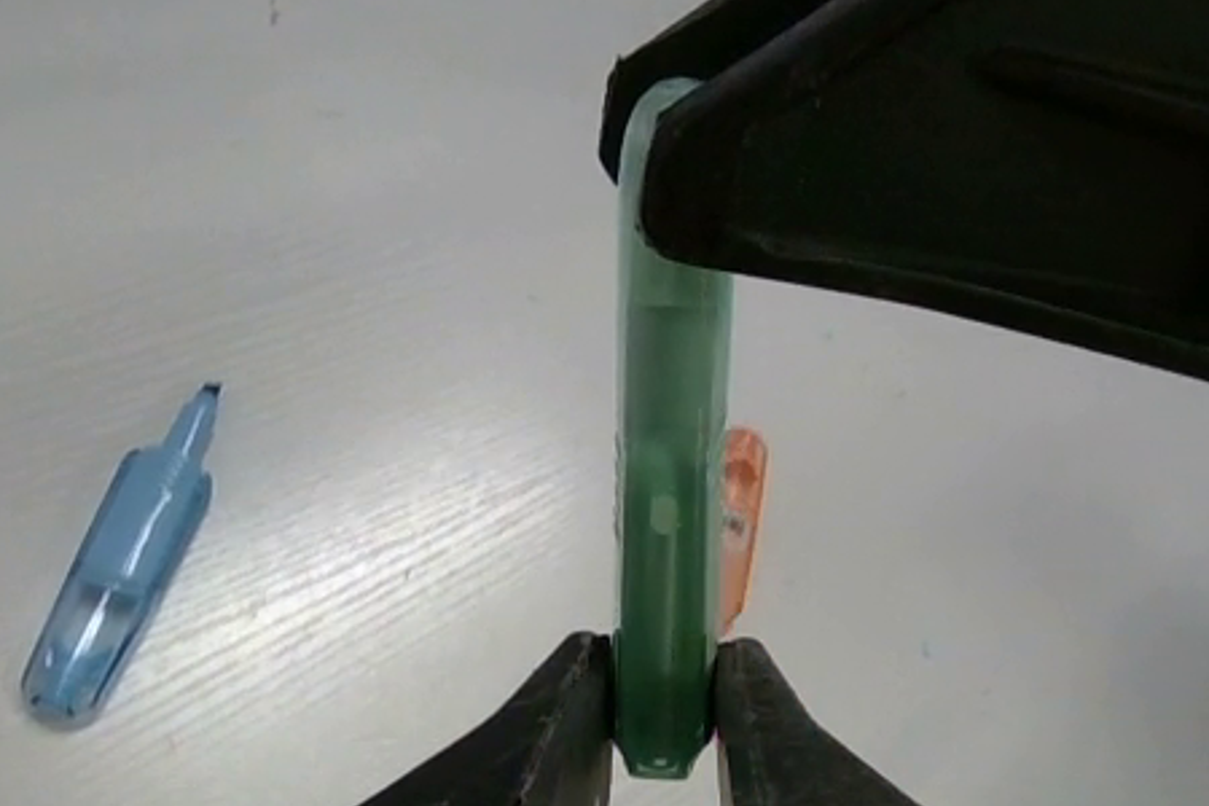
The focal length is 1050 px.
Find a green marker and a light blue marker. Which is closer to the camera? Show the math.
Green marker: pixel (678, 310), depth: about 11.6 cm
Light blue marker: pixel (151, 511), depth: about 31.1 cm
Comparison: 11.6 < 31.1
Closer to the camera: green marker
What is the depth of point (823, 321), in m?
0.480
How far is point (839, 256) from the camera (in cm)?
10.2
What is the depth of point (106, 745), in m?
0.294
